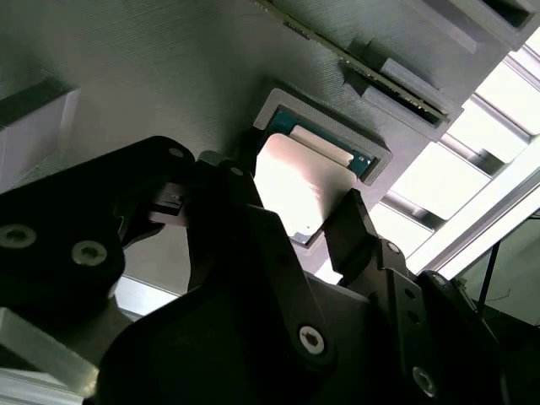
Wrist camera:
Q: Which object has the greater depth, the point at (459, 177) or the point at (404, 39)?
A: the point at (459, 177)
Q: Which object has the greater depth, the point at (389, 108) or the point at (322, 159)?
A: the point at (322, 159)
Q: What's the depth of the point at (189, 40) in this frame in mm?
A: 123mm
